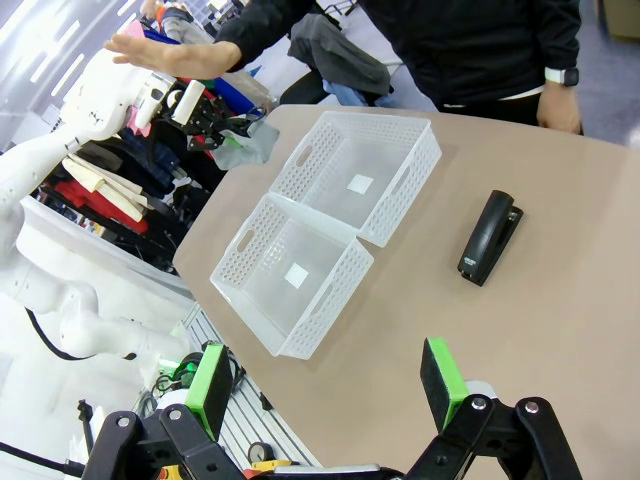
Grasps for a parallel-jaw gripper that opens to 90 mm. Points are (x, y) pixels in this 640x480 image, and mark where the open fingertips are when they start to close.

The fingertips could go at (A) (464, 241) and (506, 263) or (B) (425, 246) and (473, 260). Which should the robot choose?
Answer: A

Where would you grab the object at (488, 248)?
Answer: [[466, 233], [510, 259]]

